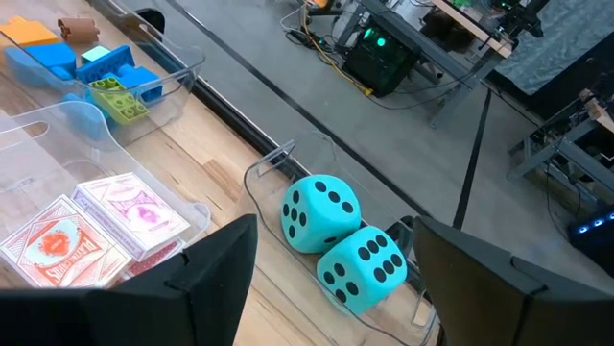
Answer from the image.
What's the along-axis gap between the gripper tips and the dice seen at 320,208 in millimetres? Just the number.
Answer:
246
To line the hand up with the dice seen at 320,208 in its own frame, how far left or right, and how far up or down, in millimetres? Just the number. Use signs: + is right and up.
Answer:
6, -117
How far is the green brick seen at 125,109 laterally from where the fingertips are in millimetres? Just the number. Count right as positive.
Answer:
-232
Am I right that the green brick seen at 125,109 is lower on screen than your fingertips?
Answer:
no
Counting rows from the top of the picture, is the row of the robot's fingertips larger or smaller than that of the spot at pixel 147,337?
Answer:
smaller
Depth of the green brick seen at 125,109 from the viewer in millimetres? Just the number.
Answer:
378
